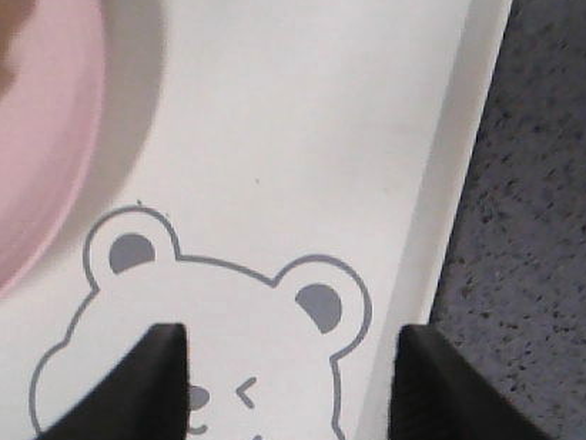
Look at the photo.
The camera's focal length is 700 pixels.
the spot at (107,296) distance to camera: 25.0 centimeters.
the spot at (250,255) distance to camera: 24.4 centimeters.
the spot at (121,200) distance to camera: 25.1 centimeters.
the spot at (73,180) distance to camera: 23.3 centimeters.
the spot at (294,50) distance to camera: 24.5 centimeters.
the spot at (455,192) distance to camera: 22.6 centimeters.
